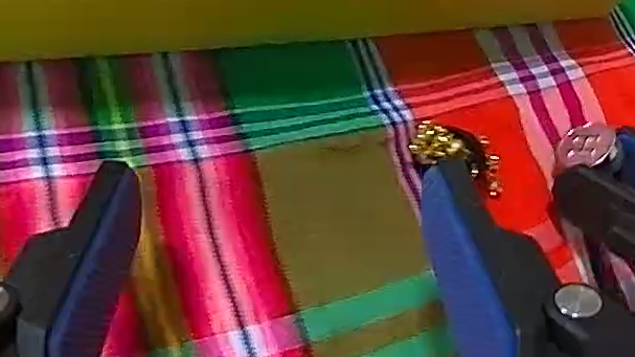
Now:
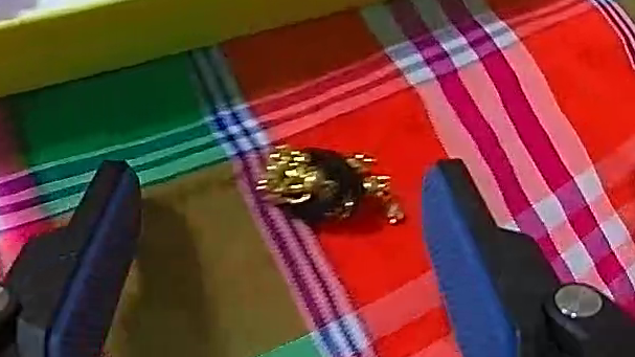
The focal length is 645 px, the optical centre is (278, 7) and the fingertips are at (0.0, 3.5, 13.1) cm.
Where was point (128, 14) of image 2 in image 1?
out of view
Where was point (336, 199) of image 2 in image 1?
[467, 166]
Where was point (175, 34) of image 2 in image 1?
[341, 23]
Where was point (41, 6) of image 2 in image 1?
out of view
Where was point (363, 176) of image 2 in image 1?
[486, 152]
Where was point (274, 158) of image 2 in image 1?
[421, 129]
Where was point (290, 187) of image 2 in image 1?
[435, 151]
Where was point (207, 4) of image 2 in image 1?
[366, 4]
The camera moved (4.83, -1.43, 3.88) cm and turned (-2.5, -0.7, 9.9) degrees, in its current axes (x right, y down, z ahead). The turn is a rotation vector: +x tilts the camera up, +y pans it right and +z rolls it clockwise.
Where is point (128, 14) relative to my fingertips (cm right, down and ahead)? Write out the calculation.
Same point in image 1: out of view, so can't triangulate
Depth ≈ 12.9 cm
Right of the camera = (x − centre x) × depth ÷ focal length = (128 − 278) × 12.9 ÷ 645 = -3.0 cm
Down from the camera = (y − centre y) × depth ÷ focal length = (14 − 7) × 12.9 ÷ 645 = 0.1 cm
Offset = (right, down, depth) − fingertips = (-3.0, 0.1, 12.9) − (0.0, 3.5, 13.1) = (-3.0, -3.4, -0.2) cm
Between the fingers? no
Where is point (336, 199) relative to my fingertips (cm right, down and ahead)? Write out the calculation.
Same point in image 1: (467, 166)
Lens distortion: large, but it has little effect on this depth
Corrected for the turn = (467, 166) rotated by (2.5, 0.7, -9.9) degrees = (496, 102)
Shift in x = 496 − 336 = 160 px
Pixels from centre = 496 − 278 = 218 px
Depth = (focal length × move right − pixels from centre × move ahead) ÷ shift = (645 × 4.83 − 218 × 3.88) ÷ 160 = (3115.35 − 845.84) ÷ 160 = 2269.51 ÷ 160 = 14.2 cm
Right of the camera ≈ 1.3 cm
Down from the camera ≈ 4.4 cm
Offset = (right, down, depth) − fingertips = (1.3, 4.4, 14.2) − (0.0, 3.5, 13.1) = (1.3, 0.9, 1.1) cm
Between the fingers? maybe
